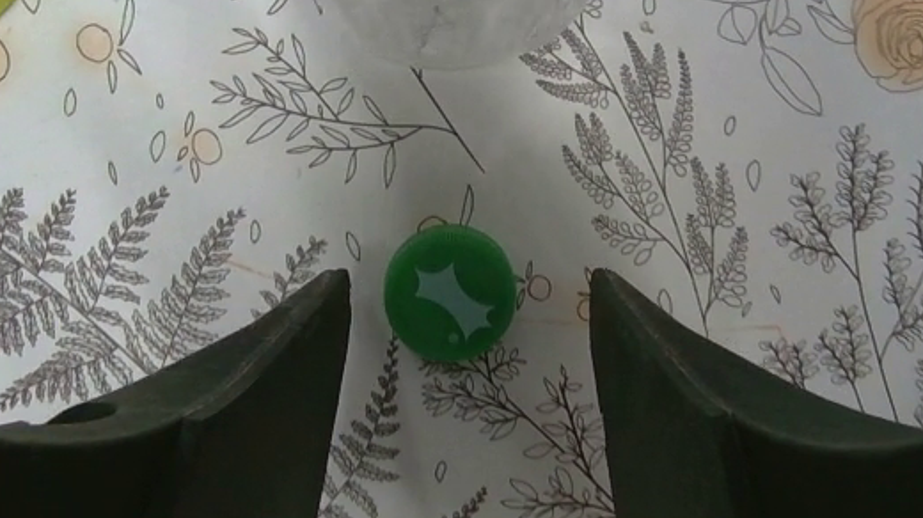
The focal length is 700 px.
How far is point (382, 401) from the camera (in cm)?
16.5
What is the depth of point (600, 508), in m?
0.169
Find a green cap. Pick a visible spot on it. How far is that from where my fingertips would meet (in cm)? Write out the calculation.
Where the fingertips would meet: at (468, 287), depth: about 14.9 cm
Green cap: at (451, 286), depth: about 15.1 cm
Forward = object depth - fingertip depth = 15.1 - 14.9 = 0.2 cm
Right of the fingertips: about -0.4 cm
Down from the fingertips: about 0.0 cm
Distance = sqrt(forward^2 + right^2 + down^2) = sqrt(0.2^2 + (-0.4)^2 + 0.0^2) = 0.4 cm
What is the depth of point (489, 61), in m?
0.161
